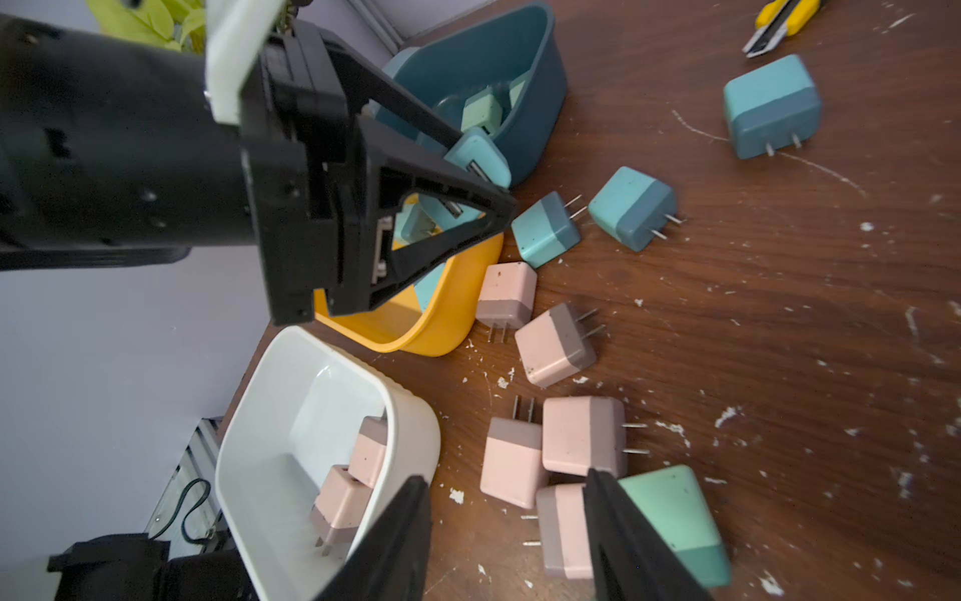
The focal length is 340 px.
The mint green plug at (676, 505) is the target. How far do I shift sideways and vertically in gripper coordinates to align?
8.8 centimeters to the right, then 6.9 centimeters down

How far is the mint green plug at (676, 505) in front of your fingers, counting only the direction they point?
4.5 centimeters

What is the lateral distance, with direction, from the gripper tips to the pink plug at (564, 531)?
3.7 centimeters to the right

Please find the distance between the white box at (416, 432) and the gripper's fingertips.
17.3 centimeters

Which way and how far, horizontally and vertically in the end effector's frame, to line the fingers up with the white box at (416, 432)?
6.1 centimeters to the left, then 10.6 centimeters down

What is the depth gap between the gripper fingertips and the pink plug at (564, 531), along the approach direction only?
5.2 centimeters

